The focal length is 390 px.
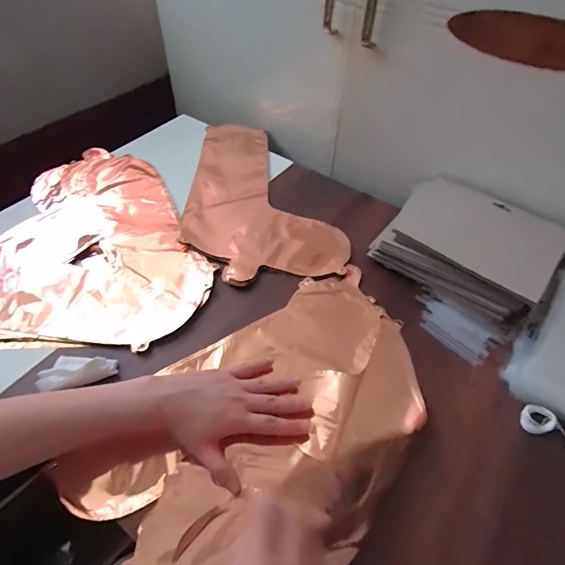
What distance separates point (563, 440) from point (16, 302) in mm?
657

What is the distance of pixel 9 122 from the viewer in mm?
956

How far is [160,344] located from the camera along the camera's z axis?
0.475 metres

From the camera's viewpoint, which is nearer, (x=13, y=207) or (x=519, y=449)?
(x=519, y=449)

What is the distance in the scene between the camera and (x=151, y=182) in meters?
0.668

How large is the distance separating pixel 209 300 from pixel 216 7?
793 millimetres

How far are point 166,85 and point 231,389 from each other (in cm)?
91.3

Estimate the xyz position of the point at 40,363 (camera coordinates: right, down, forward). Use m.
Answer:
(-0.281, 0.094, 0.456)

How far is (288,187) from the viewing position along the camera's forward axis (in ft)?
2.275

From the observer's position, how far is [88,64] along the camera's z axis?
1029mm

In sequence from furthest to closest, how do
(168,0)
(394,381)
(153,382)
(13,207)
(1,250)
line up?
(168,0)
(13,207)
(1,250)
(394,381)
(153,382)

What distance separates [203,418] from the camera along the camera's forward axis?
394 mm

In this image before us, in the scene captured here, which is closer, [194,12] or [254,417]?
[254,417]

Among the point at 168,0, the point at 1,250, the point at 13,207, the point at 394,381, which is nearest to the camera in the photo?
the point at 394,381

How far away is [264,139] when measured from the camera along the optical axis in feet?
2.571

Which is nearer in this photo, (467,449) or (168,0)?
(467,449)

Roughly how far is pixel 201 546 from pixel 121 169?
1.963 feet

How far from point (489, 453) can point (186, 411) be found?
31.5 cm

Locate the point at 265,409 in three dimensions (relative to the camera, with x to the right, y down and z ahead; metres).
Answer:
(-0.017, 0.131, 0.405)

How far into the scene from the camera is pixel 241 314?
512mm

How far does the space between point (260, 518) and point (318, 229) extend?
433mm

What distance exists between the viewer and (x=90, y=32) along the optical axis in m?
0.951

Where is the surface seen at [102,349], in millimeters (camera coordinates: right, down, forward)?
(-212, 80, 465)
